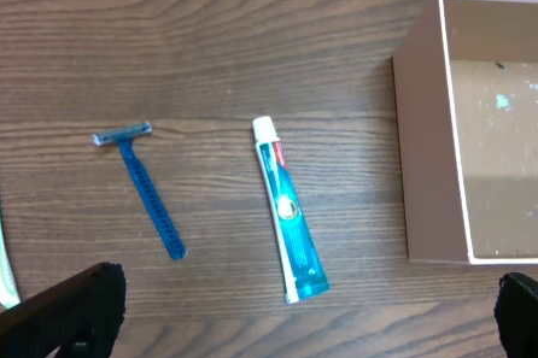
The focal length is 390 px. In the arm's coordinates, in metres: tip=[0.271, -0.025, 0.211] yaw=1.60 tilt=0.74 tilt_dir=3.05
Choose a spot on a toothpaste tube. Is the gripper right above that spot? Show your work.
Toothpaste tube: pixel (305, 280)
Spot straight below the gripper: (275, 268)
Error right in the picture ≈ 0.023 m
Error up in the picture ≈ -0.008 m
Picture right, in the arm's axes = (cos(yaw), sin(yaw)) = (cos(1.60), sin(1.60)) = (-0.029, 1.000)
Picture up, in the arm's axes = (-sin(yaw), cos(yaw)) = (-1.000, -0.029)
Move = error right · picture right + error up · picture up = 0.023 · (-0.029, 1.000) + (-0.008) · (-1.000, -0.029) = (0.007, 0.023) m
New position = tip + move = (0.271, -0.025) + (0.007, 0.023) = (0.278, -0.002) m
Length of the move = √(0.007² + 0.023²) = 0.024 m
Lined up (within 0.02 m)? 0.024 ≥ 0.02, so no
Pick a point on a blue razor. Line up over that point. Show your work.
Blue razor: pixel (121, 135)
Spot straight below the gripper: (275, 268)
Error right in the picture ≈ -0.123 m
Error up in the picture ≈ 0.098 m
Picture right, in the arm's axes = (cos(yaw), sin(yaw)) = (cos(1.60), sin(1.60)) = (-0.029, 1.000)
Picture up, in the arm's axes = (-sin(yaw), cos(yaw)) = (-1.000, -0.029)
Move = error right · picture right + error up · picture up = -0.123 · (-0.029, 1.000) + 0.098 · (-1.000, -0.029) = (-0.094, -0.126) m
New position = tip + move = (0.271, -0.025) + (-0.094, -0.126) = (0.177, -0.151) m
Length of the move = √((-0.094)² + (-0.126)²) = 0.157 m
Lined up already (within 0.02 m)? 0.157 ≥ 0.02, so no
